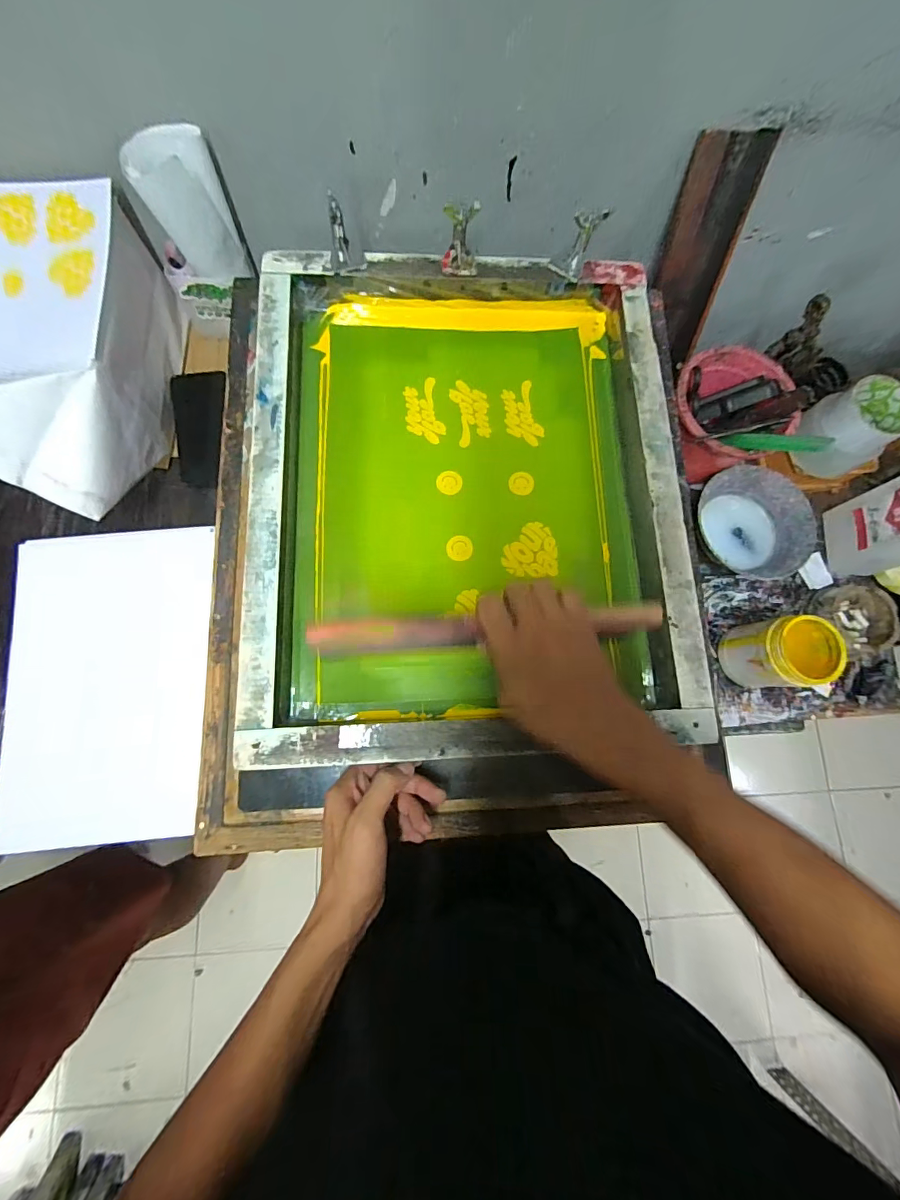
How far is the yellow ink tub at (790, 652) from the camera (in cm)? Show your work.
Opposite edges: (716, 653), (848, 653)
True size ≈ 16.3 cm
Size in the image = 848 - 716 = 132 px
Focal length ≈ 450 px
Distance from the camera = focal length * true size / size in the image = 450 * 16.3 / 132 = 55.6 cm
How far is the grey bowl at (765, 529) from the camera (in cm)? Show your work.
Opposite edges: (697, 523), (818, 523)
True size ≈ 16.5 cm
Size in the image = 818 - 697 = 121 px
Distance from the camera = focal length * true size / size in the image = 450 * 16.5 / 121 = 61.4 cm
